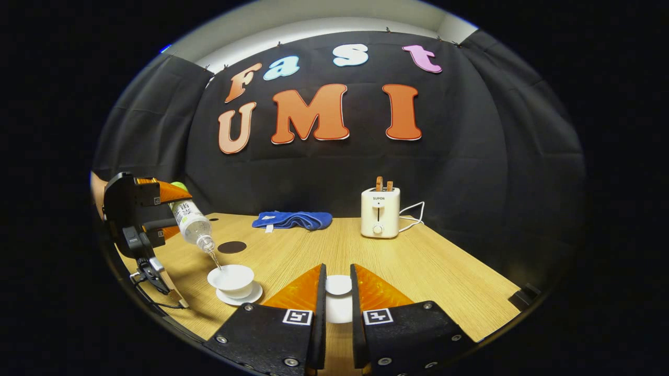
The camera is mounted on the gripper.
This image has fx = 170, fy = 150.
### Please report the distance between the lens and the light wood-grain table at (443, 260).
around 11.7in

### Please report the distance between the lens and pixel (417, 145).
around 23.5in

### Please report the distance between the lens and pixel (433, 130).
around 21.9in

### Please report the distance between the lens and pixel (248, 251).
around 16.2in

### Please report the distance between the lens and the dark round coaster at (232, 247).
around 16.8in

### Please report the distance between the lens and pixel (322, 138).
around 26.7in

